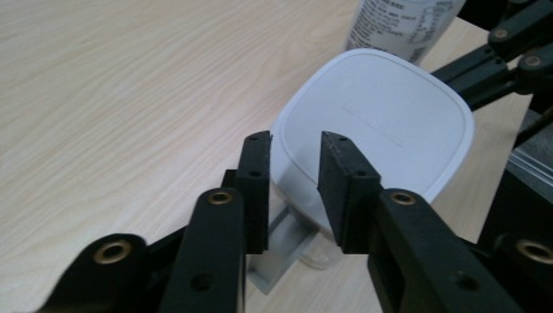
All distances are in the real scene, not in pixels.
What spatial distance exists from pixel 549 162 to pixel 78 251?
5.248 feet

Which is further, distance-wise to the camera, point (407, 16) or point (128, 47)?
point (128, 47)

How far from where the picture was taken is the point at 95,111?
10.39 inches

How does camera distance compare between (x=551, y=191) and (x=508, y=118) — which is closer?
(x=508, y=118)

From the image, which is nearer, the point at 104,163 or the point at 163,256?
the point at 163,256

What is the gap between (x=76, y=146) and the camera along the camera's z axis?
243mm

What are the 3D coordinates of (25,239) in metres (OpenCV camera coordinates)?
(-0.179, 0.059, 0.201)

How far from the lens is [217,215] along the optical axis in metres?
0.068

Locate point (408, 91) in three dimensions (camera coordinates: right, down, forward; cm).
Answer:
(6.6, -3.2, 14.1)

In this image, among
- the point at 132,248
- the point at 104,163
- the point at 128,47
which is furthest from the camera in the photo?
the point at 128,47

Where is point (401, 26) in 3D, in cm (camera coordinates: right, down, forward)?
(9.3, -9.7, 21.1)

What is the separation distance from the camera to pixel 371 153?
5.15 inches

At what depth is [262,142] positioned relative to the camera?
0.101 metres

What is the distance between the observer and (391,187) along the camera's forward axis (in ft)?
0.391

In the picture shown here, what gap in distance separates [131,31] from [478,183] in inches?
15.96

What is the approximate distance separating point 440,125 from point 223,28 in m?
0.299

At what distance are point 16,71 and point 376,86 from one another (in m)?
0.340

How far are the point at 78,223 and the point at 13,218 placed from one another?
0.152 ft

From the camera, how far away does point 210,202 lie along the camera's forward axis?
73 millimetres

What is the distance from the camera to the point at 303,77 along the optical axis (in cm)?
31.8

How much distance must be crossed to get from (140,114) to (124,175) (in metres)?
0.066

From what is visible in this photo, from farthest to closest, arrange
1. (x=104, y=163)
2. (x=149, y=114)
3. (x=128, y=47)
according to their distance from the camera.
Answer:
1. (x=128, y=47)
2. (x=149, y=114)
3. (x=104, y=163)

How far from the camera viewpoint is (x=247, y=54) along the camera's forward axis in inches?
12.94
